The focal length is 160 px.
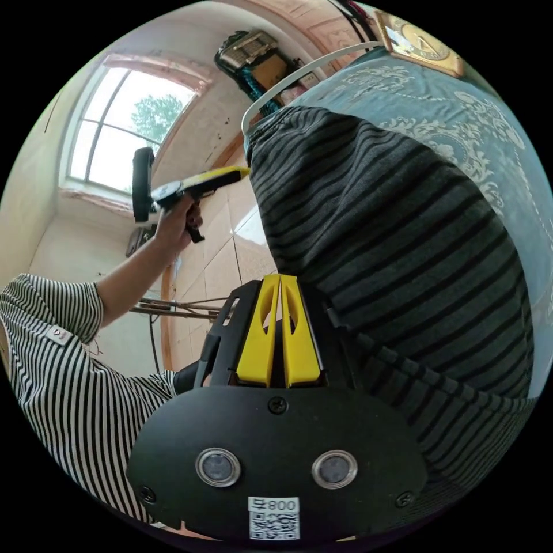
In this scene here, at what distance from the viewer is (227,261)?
168.8 cm

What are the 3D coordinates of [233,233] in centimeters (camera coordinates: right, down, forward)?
(-51.0, -52.6, 172.5)

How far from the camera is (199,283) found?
2114 millimetres

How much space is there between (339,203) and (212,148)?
10.942 ft

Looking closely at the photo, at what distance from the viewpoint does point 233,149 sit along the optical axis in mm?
2387

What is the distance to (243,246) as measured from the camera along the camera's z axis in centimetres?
154.5

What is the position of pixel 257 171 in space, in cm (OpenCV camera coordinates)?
(-5.8, -29.4, 37.7)

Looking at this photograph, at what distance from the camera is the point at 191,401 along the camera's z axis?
0.043 metres

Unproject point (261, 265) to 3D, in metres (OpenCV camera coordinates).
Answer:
(-0.142, -0.126, 1.310)

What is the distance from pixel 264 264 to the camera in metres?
1.295

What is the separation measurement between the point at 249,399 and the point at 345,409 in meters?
0.033

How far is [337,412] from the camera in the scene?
4.2 centimetres

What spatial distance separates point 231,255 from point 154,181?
268.1 cm

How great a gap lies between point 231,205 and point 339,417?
222.8cm

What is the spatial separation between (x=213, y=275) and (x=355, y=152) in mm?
1890

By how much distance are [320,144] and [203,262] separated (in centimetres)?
220.6

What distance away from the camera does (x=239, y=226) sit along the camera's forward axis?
167.6 centimetres

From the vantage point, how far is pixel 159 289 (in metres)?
3.131
